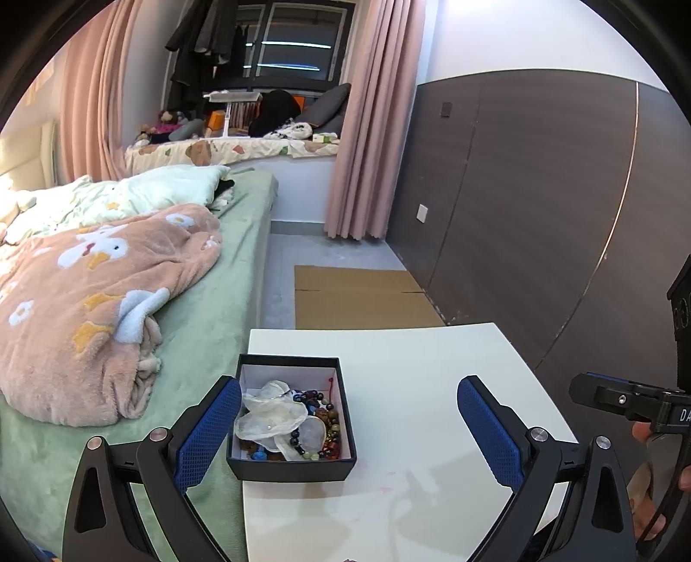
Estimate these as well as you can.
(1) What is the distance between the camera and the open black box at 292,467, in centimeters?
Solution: The depth is 17.4 centimeters.
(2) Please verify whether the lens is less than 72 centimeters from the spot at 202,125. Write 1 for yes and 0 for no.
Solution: 0
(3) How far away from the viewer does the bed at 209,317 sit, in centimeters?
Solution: Roughly 36.8 centimeters from the viewpoint.
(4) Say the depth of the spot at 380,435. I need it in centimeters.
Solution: Roughly 26.1 centimeters from the viewpoint.
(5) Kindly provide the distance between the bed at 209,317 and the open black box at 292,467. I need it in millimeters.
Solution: Around 277 millimeters, point to point.
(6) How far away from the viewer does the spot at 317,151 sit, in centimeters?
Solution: It's about 145.5 centimeters away.
